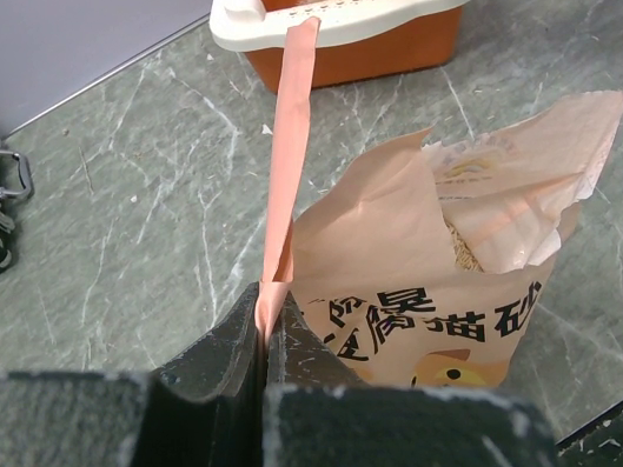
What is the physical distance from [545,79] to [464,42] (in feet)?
0.354

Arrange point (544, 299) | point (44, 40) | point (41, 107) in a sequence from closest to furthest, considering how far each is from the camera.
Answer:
1. point (544, 299)
2. point (44, 40)
3. point (41, 107)

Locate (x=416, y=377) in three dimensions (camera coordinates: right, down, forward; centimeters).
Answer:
(5.5, 7.6, 24.4)

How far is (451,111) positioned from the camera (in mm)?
495

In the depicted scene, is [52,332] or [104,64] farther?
[104,64]

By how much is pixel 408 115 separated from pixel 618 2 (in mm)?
265

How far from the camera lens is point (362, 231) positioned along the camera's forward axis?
0.490 feet

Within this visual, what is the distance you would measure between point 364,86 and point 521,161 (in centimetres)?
37.4

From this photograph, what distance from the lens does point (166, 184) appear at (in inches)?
21.34

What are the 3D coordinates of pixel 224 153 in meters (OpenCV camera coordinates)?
(-0.104, -0.095, 0.546)

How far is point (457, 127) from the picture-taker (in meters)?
0.481

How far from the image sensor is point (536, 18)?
541 millimetres

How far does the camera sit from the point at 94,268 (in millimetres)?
496

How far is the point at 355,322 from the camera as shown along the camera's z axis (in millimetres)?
196

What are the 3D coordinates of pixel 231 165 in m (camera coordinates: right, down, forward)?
(-0.093, -0.079, 0.532)

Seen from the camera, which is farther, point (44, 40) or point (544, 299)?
point (44, 40)

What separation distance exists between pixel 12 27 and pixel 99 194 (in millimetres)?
293

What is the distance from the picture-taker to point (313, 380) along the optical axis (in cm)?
7.7

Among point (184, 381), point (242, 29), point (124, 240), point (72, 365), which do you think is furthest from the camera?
point (124, 240)

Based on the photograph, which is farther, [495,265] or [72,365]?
[72,365]

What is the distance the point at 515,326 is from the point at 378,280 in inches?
3.31

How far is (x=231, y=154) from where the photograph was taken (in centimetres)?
54.2

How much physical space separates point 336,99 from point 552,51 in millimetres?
237
